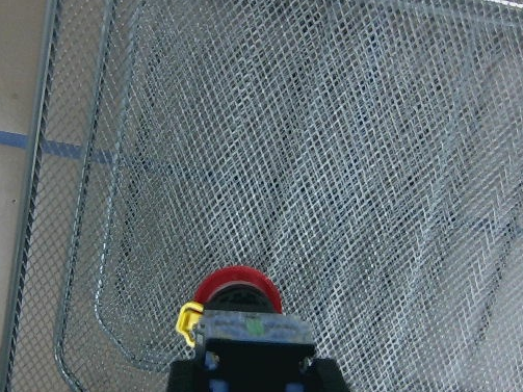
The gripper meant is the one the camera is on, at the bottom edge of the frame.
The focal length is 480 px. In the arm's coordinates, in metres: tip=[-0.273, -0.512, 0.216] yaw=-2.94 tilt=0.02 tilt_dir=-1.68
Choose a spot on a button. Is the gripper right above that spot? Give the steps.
Button: pixel (238, 289)
Where the gripper would land: (252, 388)
Gap right in the picture ~ -0.003 m
Gap up in the picture ~ 0.024 m
Picture right, in the arm's axes = (cos(yaw), sin(yaw)) = (cos(-2.94), sin(-2.94)) = (-0.980, -0.200)
Picture up, in the arm's axes = (-sin(yaw), cos(yaw)) = (0.200, -0.980)
Move = gap right * picture right + gap up * picture up = -0.003 * (-0.980, -0.200) + 0.024 * (0.200, -0.980) = (0.008, -0.023) m
New position = tip + move = (-0.273, -0.512) + (0.008, -0.023) = (-0.265, -0.535) m
Distance to move = sqrt(0.008**2 + (-0.023)**2) = 0.024 m
Lined up (within 0.02 m)? 0.024 >= 0.02, so no
